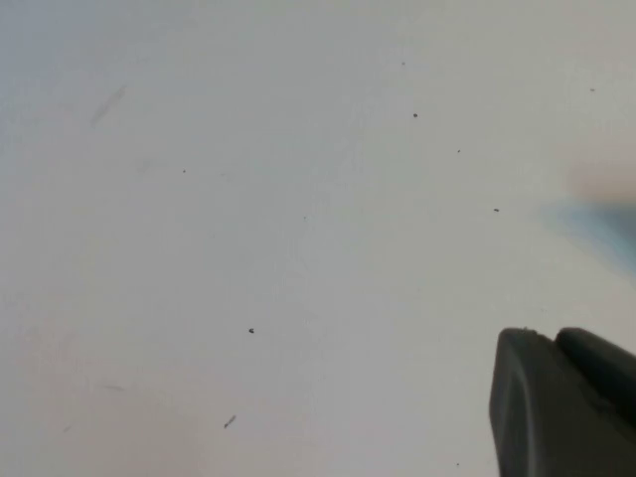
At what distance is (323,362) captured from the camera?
264mm

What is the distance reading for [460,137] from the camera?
0.368 meters

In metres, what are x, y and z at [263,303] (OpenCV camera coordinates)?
(-0.024, 0.028, 0.289)

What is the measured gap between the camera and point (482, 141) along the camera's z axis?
1.196ft

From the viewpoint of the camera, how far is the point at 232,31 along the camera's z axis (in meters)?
0.468

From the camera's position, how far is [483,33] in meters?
0.450

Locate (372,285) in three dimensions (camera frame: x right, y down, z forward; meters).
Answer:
(0.028, 0.019, 0.292)

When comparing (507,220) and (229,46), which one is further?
(229,46)

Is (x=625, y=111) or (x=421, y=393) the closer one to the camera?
(x=421, y=393)

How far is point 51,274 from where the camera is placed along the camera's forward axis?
310 mm

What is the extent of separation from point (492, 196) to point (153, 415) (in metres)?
0.209

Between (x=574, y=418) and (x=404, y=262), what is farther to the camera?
(x=404, y=262)

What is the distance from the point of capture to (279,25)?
472mm

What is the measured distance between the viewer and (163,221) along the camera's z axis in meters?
0.329

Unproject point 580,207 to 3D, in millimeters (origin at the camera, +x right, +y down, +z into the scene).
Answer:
(141, -21, 321)

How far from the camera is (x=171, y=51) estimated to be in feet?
1.465

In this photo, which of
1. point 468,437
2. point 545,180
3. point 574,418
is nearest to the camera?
point 574,418

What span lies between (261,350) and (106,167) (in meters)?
0.164

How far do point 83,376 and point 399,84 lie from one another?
271mm

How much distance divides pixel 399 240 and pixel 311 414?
0.107m

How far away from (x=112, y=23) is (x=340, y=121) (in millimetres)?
220

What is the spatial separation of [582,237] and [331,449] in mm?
167

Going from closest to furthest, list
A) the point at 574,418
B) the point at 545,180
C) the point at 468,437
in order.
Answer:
the point at 574,418
the point at 468,437
the point at 545,180
